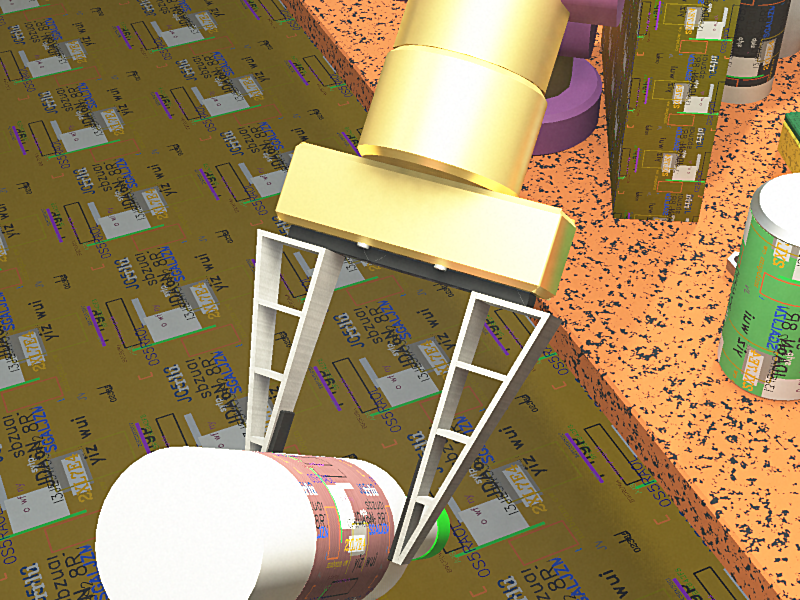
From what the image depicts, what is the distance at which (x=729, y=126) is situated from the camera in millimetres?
971

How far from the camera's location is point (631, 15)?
0.834m

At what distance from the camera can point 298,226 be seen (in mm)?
535

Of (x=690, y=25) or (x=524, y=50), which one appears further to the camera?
(x=690, y=25)

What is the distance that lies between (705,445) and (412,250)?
302 mm

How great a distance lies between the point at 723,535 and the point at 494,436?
120.0cm

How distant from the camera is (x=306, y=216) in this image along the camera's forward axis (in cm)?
52.4

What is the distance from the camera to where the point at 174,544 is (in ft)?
1.344

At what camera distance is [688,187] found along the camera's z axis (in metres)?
0.866

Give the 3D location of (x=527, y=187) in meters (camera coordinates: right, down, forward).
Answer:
(0.090, -0.079, 0.916)

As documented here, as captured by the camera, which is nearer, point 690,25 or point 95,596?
point 690,25

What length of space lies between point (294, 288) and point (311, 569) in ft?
5.622

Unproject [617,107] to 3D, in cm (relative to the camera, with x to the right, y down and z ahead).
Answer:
(14.9, -13.2, 89.5)

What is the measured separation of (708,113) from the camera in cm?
82.7

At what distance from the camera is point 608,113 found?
3.150ft

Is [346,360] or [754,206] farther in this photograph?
[346,360]

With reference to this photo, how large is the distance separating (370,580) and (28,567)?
1.346m
